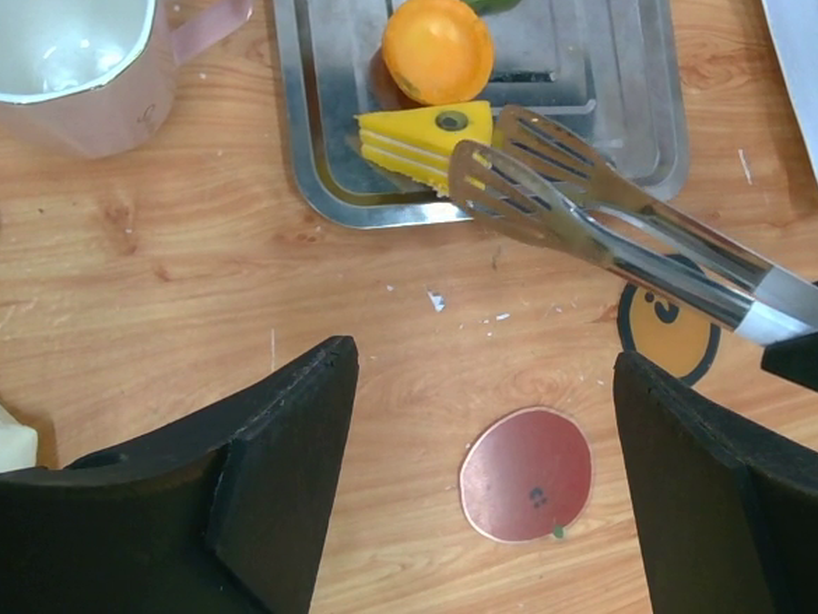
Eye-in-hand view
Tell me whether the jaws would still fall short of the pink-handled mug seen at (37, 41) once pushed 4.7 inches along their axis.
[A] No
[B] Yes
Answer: [B]
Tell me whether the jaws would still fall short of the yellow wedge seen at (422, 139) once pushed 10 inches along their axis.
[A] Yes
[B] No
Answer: [B]
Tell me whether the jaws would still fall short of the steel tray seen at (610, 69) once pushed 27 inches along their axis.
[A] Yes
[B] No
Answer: [B]
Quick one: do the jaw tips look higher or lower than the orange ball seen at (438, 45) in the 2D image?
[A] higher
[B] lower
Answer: [B]
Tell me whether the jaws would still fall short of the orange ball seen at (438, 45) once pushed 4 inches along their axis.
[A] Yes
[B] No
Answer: [A]
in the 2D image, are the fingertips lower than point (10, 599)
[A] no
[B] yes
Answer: [A]
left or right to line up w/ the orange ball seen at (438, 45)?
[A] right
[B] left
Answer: [B]
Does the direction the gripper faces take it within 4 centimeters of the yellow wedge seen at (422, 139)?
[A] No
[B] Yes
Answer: [A]
